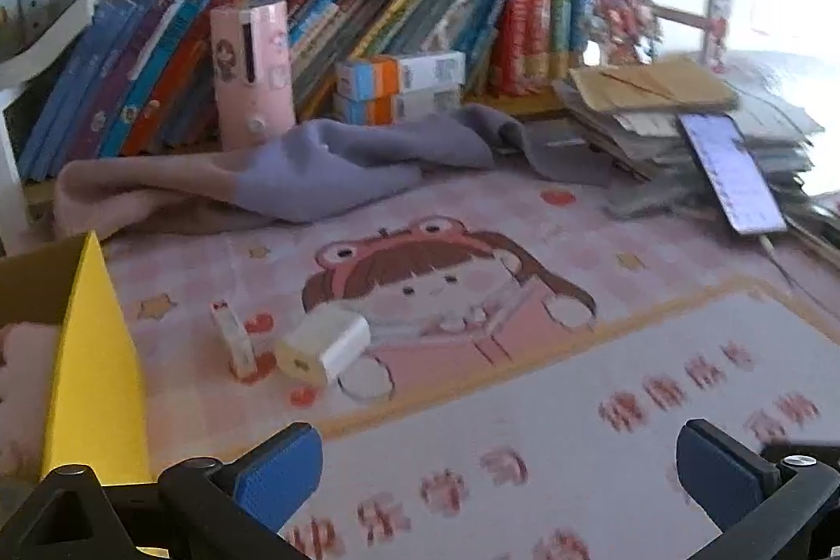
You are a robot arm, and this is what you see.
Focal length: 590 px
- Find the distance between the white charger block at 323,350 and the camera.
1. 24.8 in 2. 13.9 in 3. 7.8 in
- 2
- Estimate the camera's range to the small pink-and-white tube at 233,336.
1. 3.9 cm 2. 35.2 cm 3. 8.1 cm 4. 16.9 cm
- 2
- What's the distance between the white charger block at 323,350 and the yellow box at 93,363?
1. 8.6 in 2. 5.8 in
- 2
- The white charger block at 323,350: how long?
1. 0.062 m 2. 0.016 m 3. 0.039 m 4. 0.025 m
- 1
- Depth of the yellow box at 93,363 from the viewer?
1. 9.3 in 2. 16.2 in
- 1
